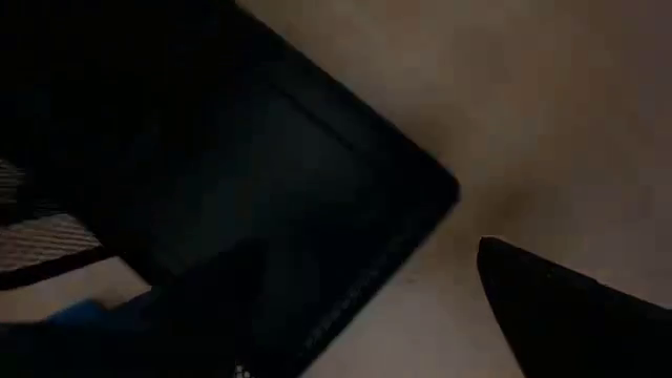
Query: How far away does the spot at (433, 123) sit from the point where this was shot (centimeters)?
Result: 11.7
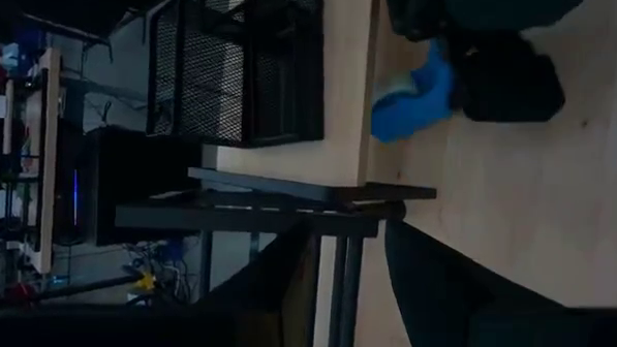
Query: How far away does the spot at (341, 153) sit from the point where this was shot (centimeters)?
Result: 26.5
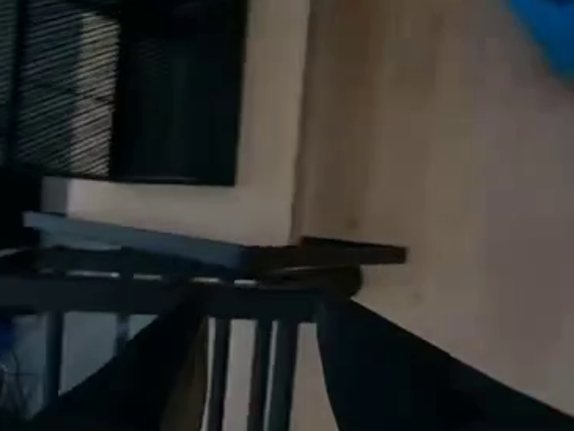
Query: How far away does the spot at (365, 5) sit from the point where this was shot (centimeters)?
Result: 40.4
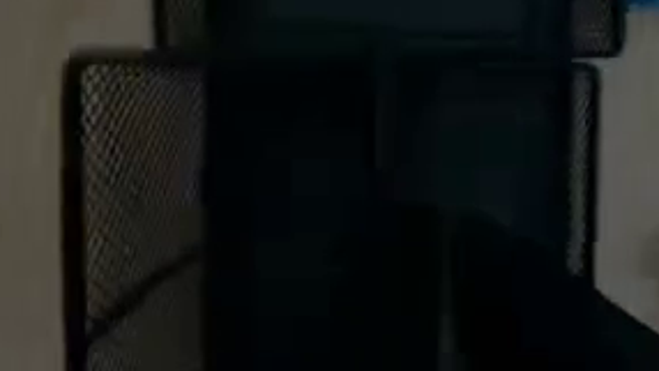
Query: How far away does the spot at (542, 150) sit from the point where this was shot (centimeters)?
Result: 13.2
